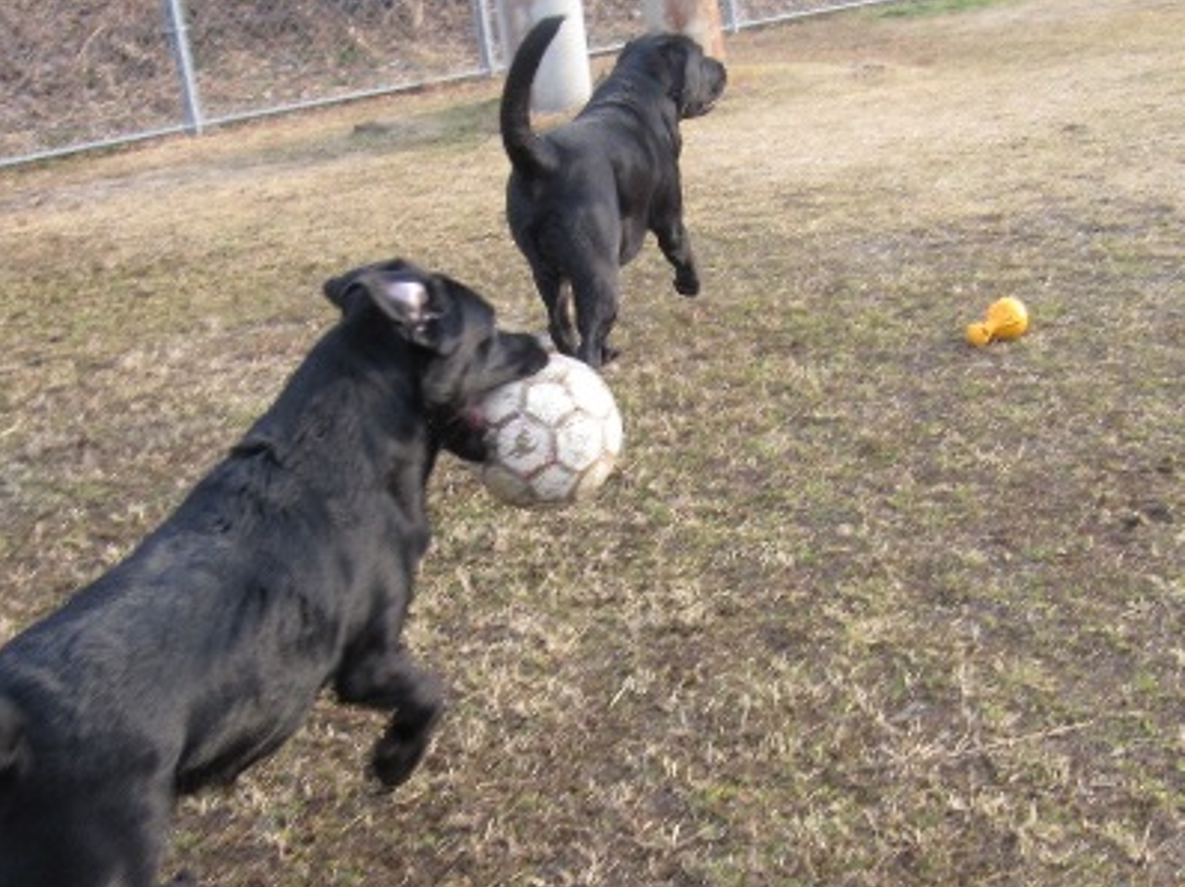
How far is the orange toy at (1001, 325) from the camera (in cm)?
501.4
